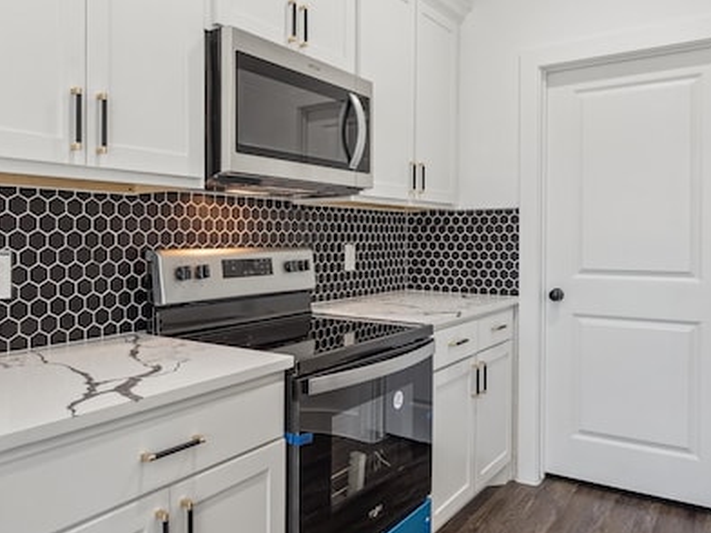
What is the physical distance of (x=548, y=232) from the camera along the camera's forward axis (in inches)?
121

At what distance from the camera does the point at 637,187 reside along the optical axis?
2843 mm

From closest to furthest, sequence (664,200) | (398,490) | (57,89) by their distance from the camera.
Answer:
(57,89) → (398,490) → (664,200)

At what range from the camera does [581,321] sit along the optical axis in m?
3.01

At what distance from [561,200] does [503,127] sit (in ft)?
1.51

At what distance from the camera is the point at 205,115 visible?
1750 mm

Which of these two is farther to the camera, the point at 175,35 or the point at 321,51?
the point at 321,51

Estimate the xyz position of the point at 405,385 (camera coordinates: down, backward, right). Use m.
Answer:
(0.38, -2.04, 0.16)

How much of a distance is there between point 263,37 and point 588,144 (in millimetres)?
1721

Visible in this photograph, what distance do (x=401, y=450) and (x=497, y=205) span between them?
1.54 m

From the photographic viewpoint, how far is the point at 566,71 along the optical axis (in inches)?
119

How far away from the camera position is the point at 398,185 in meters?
2.72

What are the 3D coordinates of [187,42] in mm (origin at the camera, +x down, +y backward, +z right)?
(-604, -1684, -453)

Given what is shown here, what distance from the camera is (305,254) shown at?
248 centimetres

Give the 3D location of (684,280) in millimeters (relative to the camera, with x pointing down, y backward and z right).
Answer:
(58, -2753, 1427)

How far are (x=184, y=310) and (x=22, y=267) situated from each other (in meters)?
0.49

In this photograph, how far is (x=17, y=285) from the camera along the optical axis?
5.30 ft

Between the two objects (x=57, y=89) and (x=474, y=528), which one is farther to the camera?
(x=474, y=528)

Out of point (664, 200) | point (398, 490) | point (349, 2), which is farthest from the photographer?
point (664, 200)

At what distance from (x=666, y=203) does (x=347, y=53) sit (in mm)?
1548

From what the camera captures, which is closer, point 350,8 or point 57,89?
point 57,89

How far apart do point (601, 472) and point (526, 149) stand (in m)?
1.57

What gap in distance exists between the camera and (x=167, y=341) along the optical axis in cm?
180
